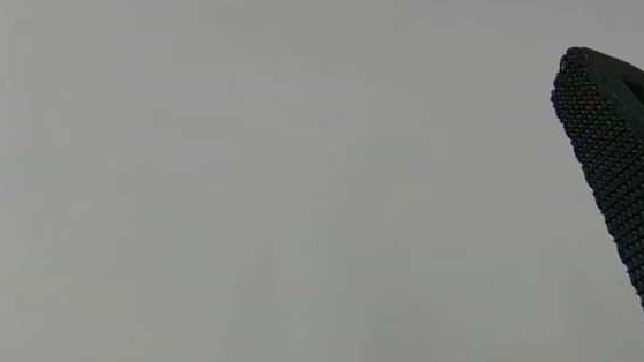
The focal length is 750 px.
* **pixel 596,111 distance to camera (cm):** 11.7
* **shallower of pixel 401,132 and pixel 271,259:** pixel 271,259
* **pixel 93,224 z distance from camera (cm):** 27.9
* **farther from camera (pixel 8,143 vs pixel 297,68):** pixel 297,68
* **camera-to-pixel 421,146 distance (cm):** 33.0
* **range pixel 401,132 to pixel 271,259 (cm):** 9.4
